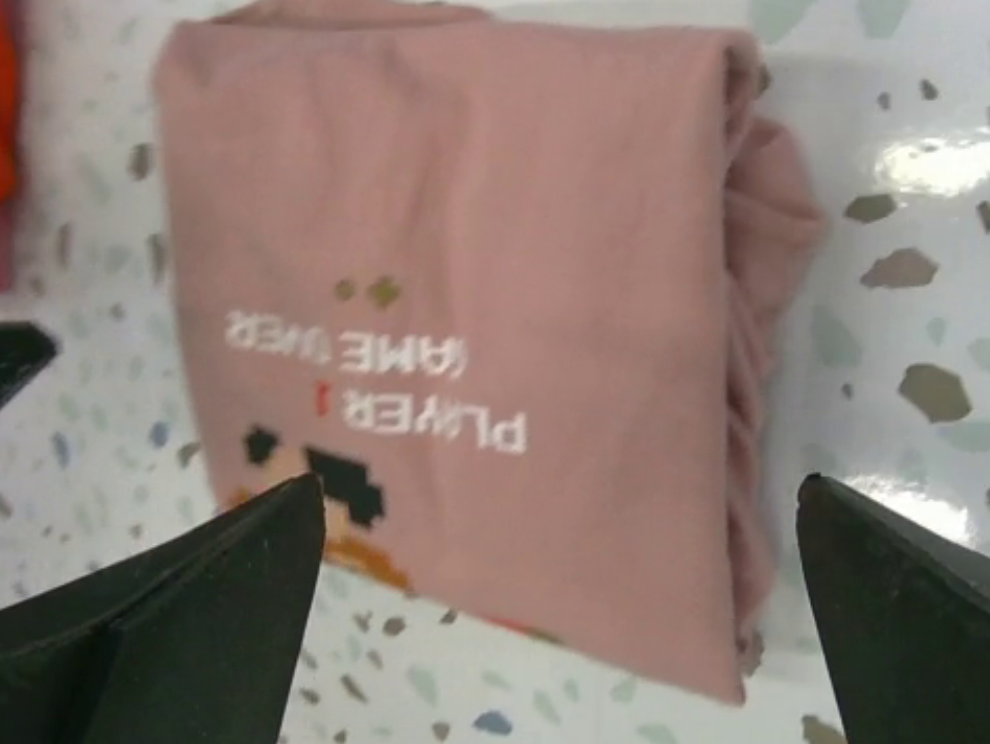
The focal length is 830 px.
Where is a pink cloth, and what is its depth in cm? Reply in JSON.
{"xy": [491, 258], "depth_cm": 25.0}
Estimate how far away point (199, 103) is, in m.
0.29
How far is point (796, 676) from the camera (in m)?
0.28
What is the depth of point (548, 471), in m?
0.26
